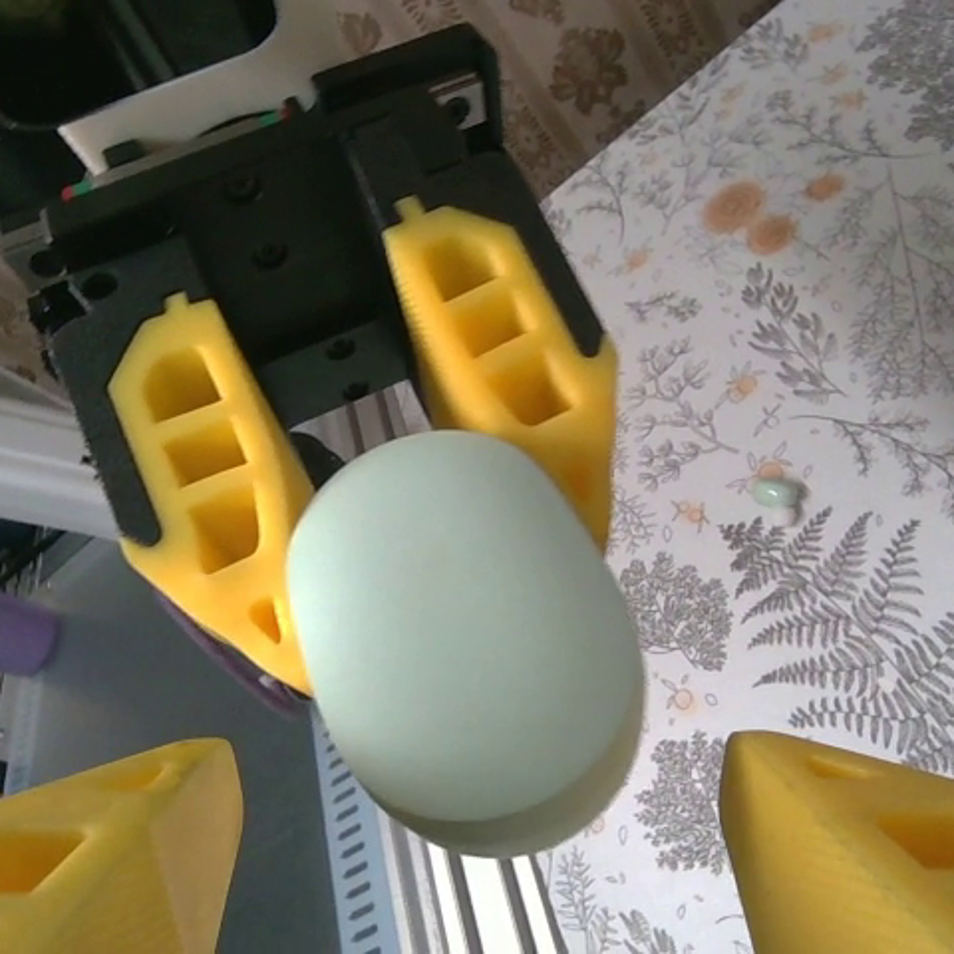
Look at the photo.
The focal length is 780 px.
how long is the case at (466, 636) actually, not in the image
5.8 centimetres end to end.
